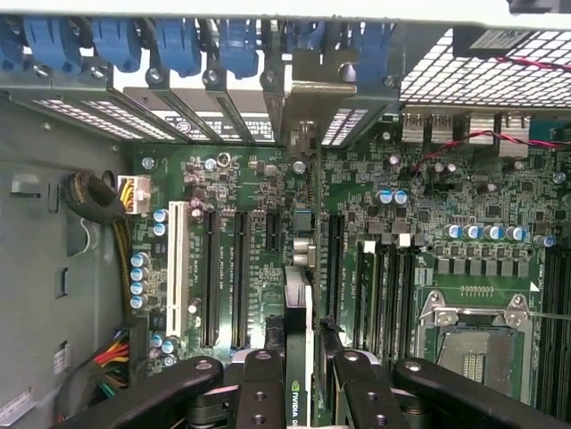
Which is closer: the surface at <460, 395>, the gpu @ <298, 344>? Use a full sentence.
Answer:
Between the surface at <460, 395> and the gpu @ <298, 344>, the lens is nearest to the surface at <460, 395>.
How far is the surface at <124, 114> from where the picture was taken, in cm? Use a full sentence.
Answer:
The estimated depth of the surface at <124, 114> from the camera is 16.0 cm.
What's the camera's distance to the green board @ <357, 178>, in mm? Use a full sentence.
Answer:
In this image, the depth of the green board @ <357, 178> is roughly 231 mm.
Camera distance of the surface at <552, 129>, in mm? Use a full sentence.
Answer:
Looking through the camera, the surface at <552, 129> is about 220 mm away.
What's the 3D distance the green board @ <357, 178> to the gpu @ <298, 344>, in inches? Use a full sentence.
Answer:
A straight line from the green board @ <357, 178> to the gpu @ <298, 344> would be 5.2 in long.
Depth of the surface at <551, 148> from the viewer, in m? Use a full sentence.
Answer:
Measured from the camera, the surface at <551, 148> is 0.228 m away.
